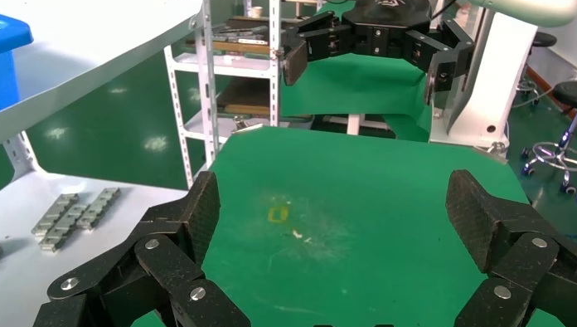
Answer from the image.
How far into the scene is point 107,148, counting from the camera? 255.6 centimetres.
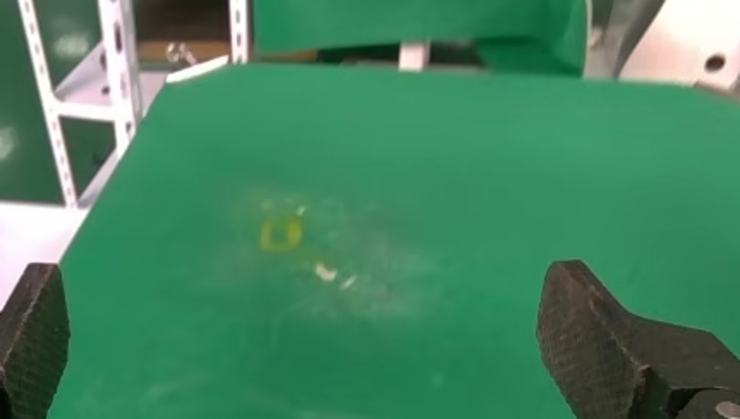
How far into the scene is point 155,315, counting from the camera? 52.2 centimetres.
